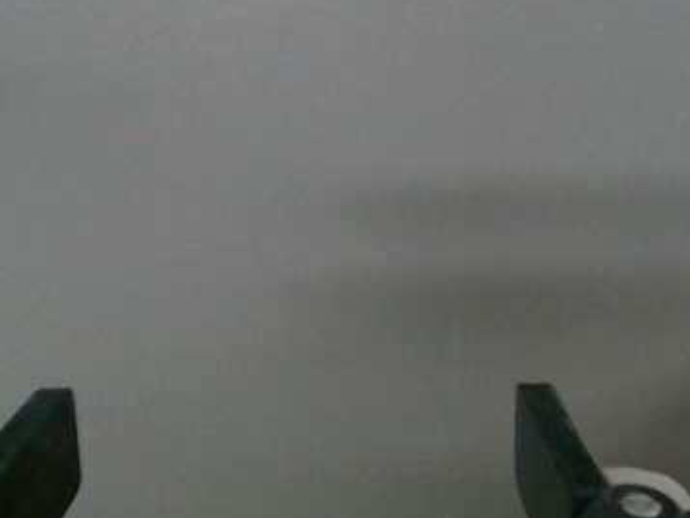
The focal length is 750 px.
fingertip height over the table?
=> 396 mm.
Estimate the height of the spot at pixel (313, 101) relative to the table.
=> 0 mm.
